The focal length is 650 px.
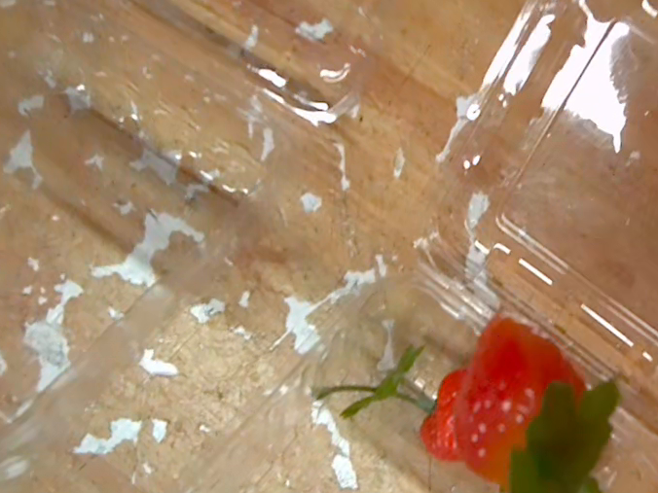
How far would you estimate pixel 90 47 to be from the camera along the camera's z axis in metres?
0.24

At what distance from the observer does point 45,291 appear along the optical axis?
0.804ft

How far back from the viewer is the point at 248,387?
221mm

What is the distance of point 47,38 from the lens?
24.4cm

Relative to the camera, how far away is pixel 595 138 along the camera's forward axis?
0.18 meters

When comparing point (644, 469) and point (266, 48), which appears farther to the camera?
point (266, 48)

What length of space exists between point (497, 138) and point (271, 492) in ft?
0.39

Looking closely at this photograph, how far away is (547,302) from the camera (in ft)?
0.61

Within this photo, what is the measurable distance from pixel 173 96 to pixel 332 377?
95 millimetres

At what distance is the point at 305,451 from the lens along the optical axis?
0.21 metres

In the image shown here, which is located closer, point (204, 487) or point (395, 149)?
point (395, 149)

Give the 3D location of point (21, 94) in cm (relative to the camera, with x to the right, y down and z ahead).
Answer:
(-9.1, -4.6, 24.7)

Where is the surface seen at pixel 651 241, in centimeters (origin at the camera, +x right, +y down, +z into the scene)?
(9.2, 0.0, 17.5)

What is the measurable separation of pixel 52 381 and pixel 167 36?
105mm

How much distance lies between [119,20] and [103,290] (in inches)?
3.10

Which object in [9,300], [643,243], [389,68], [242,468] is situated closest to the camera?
[643,243]

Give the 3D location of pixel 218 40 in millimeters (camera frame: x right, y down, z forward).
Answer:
(-32, -61, 223)

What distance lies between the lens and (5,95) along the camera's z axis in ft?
0.82

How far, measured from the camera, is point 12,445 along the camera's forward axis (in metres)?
0.25

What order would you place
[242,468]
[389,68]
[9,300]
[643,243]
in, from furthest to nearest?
[9,300]
[242,468]
[389,68]
[643,243]

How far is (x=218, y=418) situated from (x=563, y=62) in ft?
0.47

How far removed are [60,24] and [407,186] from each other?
0.12 metres
